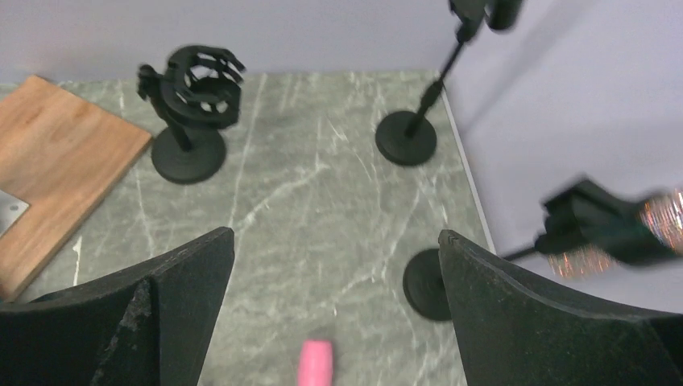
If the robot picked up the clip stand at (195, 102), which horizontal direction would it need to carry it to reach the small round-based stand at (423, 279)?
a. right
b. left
a
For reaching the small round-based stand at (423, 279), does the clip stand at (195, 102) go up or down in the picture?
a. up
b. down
b
